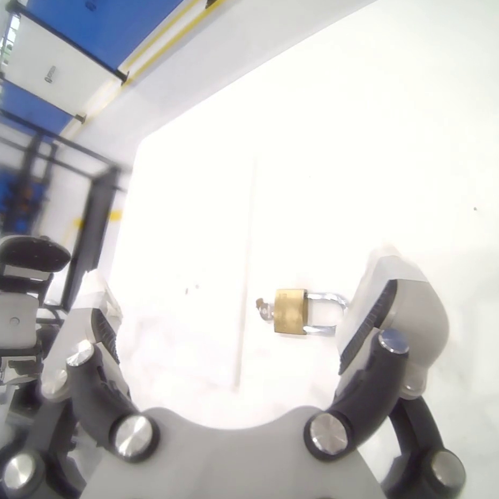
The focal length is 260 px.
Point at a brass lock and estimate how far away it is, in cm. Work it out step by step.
Location: (288, 312)
Opposite edges: (302, 289), (302, 334)
Size in the image = 334 - 289 = 45 px
True size ≈ 4.4 cm
Distance = focal length · true size / size in the image = 260 · 4.4 / 45 = 25.4 cm
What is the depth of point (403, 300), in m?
0.08
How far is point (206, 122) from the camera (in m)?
0.45
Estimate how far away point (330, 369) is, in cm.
23.0
